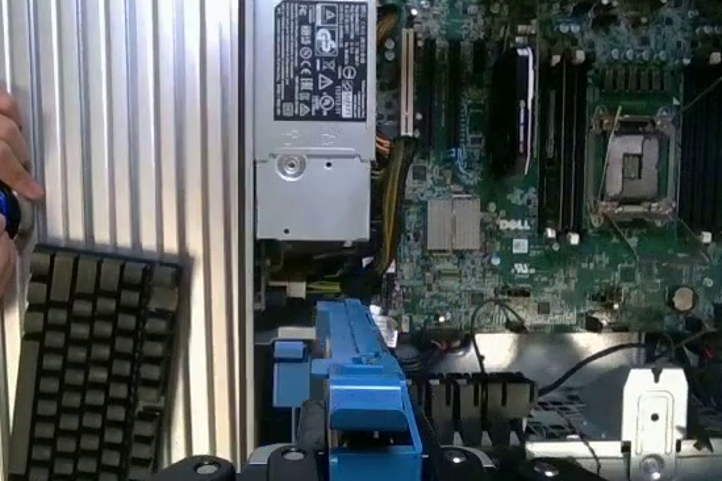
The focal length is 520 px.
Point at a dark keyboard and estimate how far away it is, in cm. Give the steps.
Position in the image: (100, 323)
Edges: (16, 399), (162, 416)
Span in the image = √((162 − 16)² + (416 − 399)²) = 147 px
Actual span ≈ 11.9 cm
Distance from the camera = focal length × actual span ÷ span in the image = 520 × 11.9 ÷ 147 = 42.1 cm
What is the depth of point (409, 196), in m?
0.43
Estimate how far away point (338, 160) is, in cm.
28.5
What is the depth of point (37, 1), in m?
0.44
